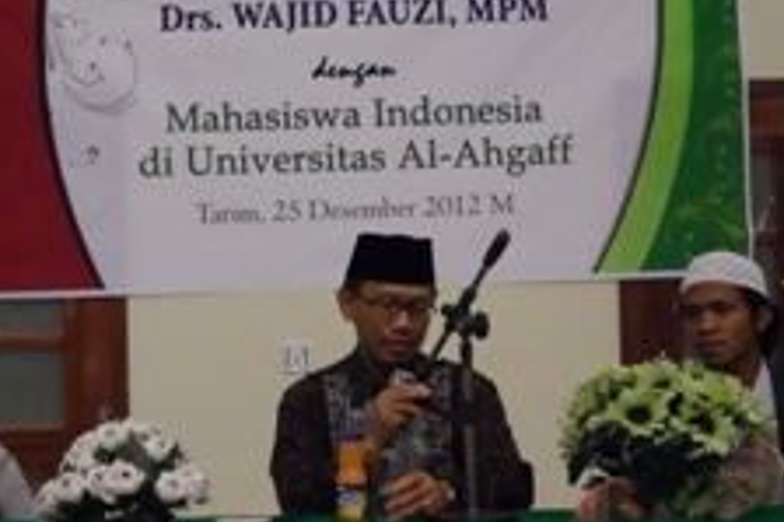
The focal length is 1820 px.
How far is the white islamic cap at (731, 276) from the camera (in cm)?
368.0
